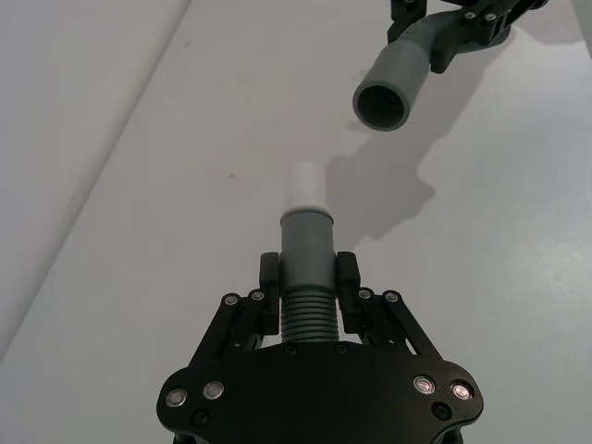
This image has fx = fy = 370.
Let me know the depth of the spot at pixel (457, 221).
30.0 centimeters
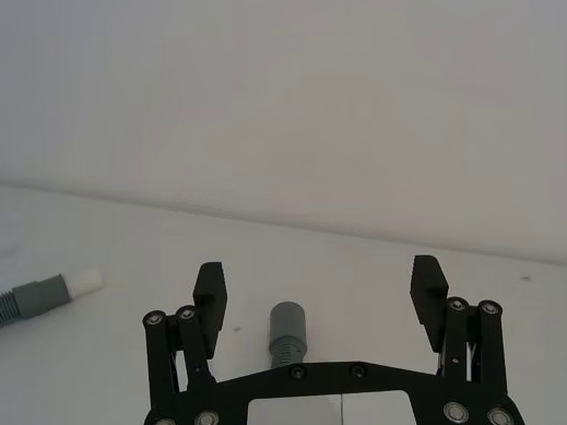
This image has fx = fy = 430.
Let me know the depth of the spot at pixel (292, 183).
46.2 centimeters
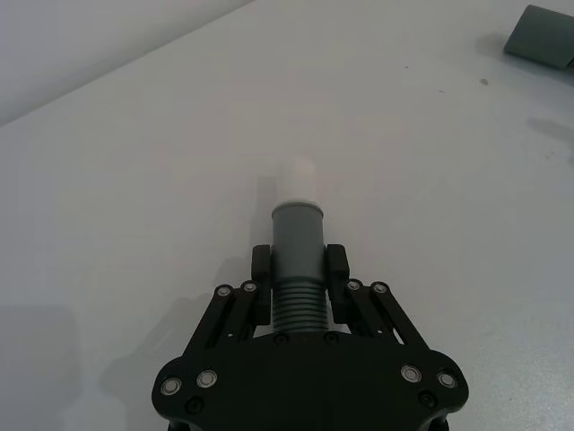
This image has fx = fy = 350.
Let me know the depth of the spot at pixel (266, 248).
15.6 centimeters
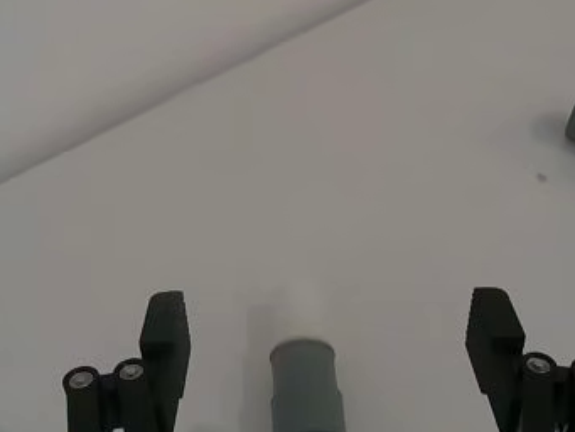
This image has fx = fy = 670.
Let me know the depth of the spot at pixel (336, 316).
27.4 centimeters
